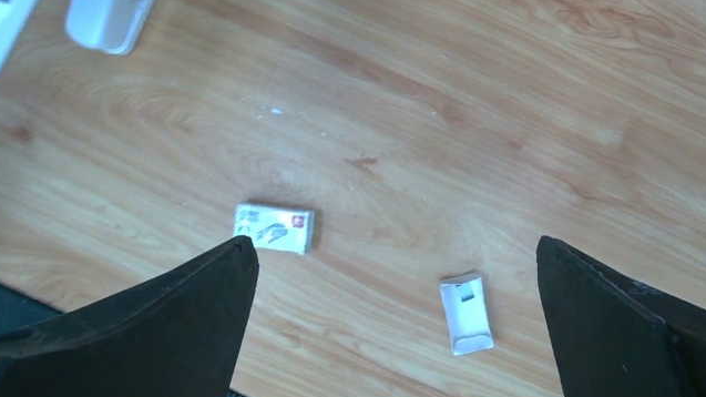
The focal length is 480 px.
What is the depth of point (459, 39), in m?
0.341
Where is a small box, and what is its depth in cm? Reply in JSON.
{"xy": [278, 227], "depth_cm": 33.8}
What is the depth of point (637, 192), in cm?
34.4
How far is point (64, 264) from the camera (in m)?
0.367
